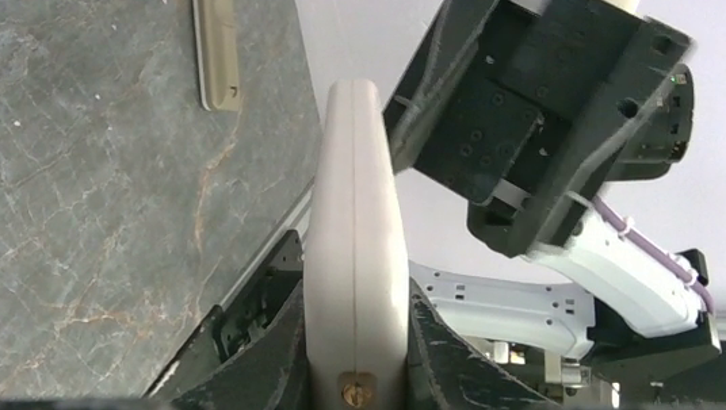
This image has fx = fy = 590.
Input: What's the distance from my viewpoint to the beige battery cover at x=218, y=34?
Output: ~53.5 centimetres.
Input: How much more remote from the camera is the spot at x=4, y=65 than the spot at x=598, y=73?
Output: ~9.7 centimetres.
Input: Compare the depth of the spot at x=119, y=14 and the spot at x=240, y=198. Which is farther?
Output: The spot at x=240, y=198.
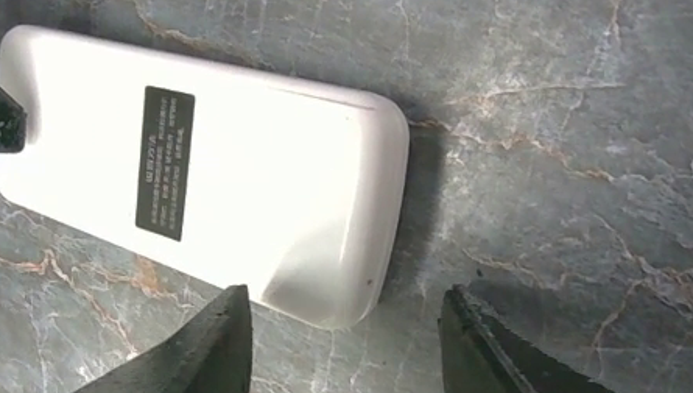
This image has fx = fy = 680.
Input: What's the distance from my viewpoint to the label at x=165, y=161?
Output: ~16.9 centimetres.
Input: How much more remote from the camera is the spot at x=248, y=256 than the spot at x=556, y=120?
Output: ~2.1 centimetres.
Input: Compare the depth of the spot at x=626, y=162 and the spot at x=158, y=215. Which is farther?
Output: The spot at x=158, y=215.
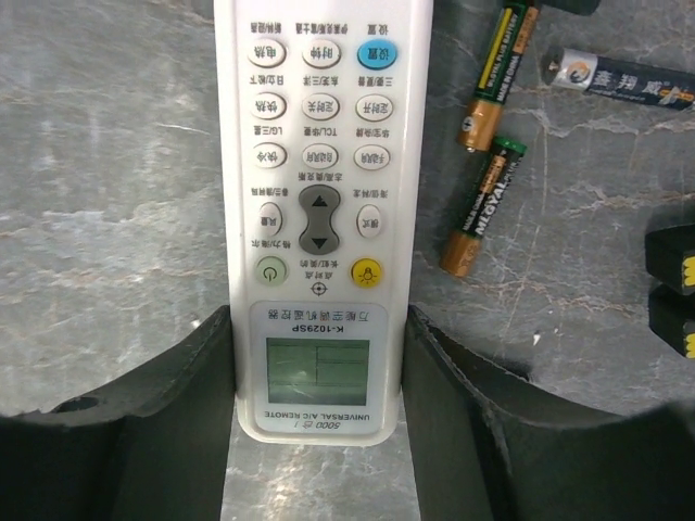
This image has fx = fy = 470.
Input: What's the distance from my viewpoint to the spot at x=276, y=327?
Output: ~12.8 centimetres.
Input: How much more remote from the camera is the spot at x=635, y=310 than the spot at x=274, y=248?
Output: ~3.9 centimetres.
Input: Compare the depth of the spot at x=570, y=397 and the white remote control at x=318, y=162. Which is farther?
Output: The spot at x=570, y=397.
